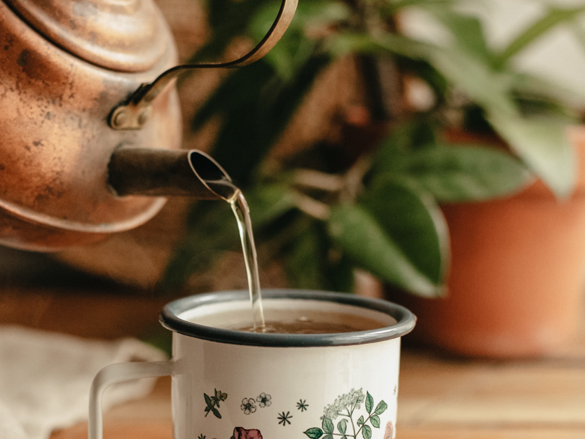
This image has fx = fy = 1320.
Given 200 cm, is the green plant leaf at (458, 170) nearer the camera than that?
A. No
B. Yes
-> B.
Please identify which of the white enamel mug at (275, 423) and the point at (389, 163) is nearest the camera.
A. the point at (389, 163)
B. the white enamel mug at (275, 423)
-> B.
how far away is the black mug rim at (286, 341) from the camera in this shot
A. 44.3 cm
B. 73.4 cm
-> A.
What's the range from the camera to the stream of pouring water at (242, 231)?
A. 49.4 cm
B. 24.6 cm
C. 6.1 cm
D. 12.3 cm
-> A.
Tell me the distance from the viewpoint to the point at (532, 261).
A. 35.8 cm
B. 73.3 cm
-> B.
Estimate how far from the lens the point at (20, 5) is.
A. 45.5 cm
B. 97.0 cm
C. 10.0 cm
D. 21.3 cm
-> A.
